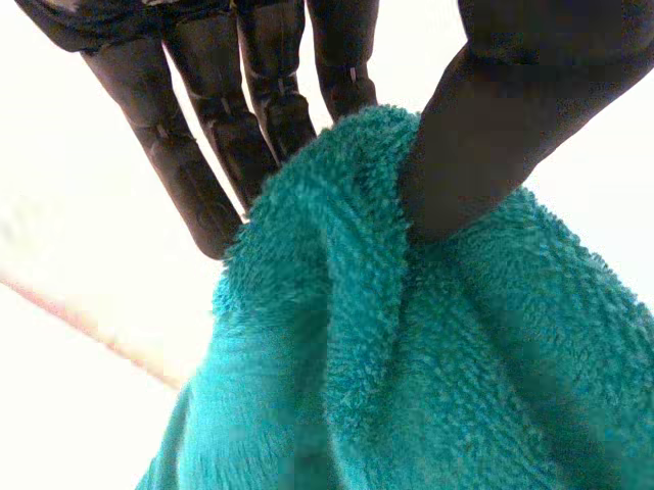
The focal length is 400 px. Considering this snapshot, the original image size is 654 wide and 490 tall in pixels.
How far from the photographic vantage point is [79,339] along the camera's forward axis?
45.0cm

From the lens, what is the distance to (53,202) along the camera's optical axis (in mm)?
460

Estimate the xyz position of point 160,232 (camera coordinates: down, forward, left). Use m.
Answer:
(-0.020, 0.502, 0.210)

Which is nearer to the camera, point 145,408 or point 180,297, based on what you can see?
point 145,408

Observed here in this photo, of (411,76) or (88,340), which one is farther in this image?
(411,76)

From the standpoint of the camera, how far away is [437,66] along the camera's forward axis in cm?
56.6

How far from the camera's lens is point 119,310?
0.51 m

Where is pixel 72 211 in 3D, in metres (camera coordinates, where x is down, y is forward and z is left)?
(-0.043, 0.468, 0.301)

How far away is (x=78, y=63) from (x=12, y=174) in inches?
5.63

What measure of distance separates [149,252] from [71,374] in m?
0.16

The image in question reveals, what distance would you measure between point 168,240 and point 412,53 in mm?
415

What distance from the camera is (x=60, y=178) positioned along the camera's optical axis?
1.501 ft

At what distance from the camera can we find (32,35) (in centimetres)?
42.4

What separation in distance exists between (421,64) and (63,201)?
0.49 metres

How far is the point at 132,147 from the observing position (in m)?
0.47

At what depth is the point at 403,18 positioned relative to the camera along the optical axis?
0.54 m

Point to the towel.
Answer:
(429, 357)
